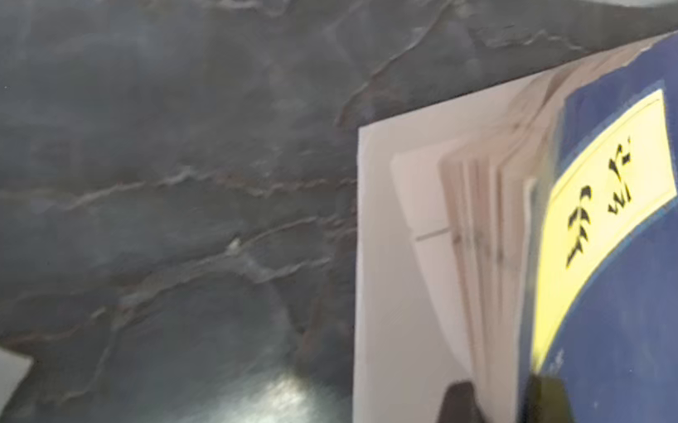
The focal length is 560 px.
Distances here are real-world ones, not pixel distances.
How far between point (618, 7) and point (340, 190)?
102 mm

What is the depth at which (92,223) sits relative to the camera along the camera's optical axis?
13.5 centimetres

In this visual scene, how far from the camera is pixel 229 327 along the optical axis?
145mm

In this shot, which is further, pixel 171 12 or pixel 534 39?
pixel 534 39

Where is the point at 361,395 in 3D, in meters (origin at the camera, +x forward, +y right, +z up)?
(0.153, 0.007, -0.042)

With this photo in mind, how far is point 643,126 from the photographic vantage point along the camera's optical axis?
136 mm

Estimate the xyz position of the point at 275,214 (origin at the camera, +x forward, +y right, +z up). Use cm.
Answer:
(14.3, -1.4, 0.0)

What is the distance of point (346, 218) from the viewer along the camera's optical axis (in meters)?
0.147

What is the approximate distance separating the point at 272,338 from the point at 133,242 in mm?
37

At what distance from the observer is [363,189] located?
0.480ft

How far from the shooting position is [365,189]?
0.146 m

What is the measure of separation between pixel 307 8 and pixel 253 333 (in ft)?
0.238

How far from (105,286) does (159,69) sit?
4.4cm

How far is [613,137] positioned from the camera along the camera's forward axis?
0.427 ft

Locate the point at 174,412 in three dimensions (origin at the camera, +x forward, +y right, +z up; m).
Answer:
(0.146, -0.033, -0.039)

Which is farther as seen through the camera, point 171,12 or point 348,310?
point 348,310

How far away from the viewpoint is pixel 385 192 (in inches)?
5.74

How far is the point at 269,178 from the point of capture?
0.142 metres

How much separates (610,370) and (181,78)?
12.3 centimetres

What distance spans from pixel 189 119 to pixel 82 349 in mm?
48
